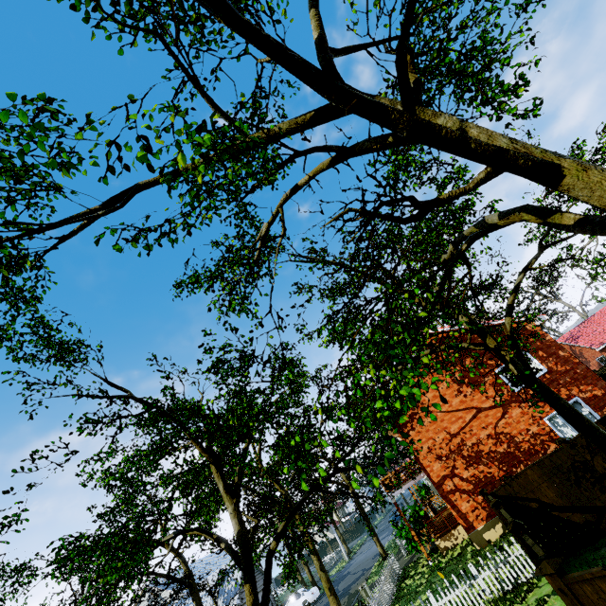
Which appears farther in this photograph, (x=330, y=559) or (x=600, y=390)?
(x=330, y=559)

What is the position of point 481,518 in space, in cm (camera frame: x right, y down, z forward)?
(868, 1048, 1474)

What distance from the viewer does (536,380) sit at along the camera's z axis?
32.2 ft

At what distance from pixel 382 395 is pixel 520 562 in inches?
469

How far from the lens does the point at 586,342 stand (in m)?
36.9

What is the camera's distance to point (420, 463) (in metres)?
16.6

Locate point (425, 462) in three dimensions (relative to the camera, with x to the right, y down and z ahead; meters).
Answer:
(6.68, 8.69, 16.50)

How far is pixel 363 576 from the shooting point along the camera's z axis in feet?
87.4

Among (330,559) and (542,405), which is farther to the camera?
(330,559)

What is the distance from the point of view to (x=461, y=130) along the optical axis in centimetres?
497

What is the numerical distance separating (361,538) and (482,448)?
53.4m

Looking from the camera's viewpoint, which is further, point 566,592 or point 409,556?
point 409,556

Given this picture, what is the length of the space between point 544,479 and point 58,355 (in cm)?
1723

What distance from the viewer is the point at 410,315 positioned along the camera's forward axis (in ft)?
51.9

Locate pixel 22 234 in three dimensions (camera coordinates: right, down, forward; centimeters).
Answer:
(-578, -141, 624)

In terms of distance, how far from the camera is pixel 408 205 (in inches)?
198

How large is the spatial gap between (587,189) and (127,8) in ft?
26.1

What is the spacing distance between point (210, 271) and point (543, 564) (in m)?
11.7

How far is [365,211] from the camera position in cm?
513

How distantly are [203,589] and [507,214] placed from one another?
1470 inches

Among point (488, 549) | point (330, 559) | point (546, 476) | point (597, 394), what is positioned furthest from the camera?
point (330, 559)

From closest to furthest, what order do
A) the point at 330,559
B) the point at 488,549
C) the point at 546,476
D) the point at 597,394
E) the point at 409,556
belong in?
the point at 546,476 → the point at 488,549 → the point at 597,394 → the point at 409,556 → the point at 330,559

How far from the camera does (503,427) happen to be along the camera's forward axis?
52.0ft
